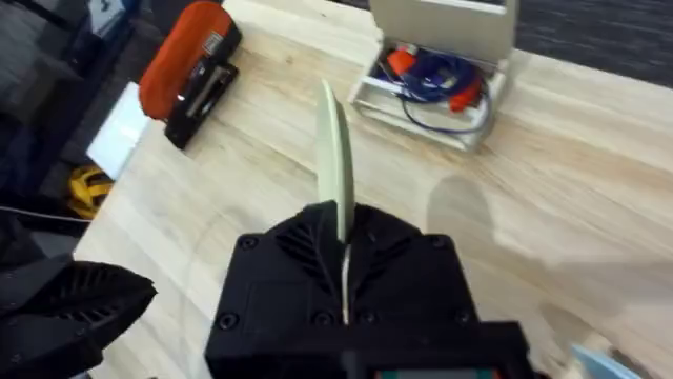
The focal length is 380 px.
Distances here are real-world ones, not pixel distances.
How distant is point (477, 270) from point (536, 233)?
0.08m

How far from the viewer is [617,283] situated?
0.39 meters

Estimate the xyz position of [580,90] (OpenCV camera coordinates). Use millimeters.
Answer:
(281, -110, 451)

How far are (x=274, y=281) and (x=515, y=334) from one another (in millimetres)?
77

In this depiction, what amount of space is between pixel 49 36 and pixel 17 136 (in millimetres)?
1562

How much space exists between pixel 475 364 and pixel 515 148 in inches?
16.19

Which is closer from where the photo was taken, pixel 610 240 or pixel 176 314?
pixel 610 240

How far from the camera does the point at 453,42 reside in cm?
46.7

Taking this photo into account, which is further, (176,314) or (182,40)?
(182,40)

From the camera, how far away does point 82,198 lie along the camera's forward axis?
4.967ft

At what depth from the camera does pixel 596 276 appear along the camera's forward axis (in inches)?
15.64

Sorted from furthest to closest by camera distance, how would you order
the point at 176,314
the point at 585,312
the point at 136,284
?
the point at 176,314 > the point at 585,312 > the point at 136,284

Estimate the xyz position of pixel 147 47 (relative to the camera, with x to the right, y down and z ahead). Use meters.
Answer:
(-1.158, -0.816, 2.302)

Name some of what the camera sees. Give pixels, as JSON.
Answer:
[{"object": "cream-green plate", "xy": [334, 158]}]

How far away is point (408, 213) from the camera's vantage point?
501mm

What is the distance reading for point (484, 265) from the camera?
44.6cm

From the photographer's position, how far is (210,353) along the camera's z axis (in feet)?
0.34

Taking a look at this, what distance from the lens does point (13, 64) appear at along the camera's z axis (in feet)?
10.74
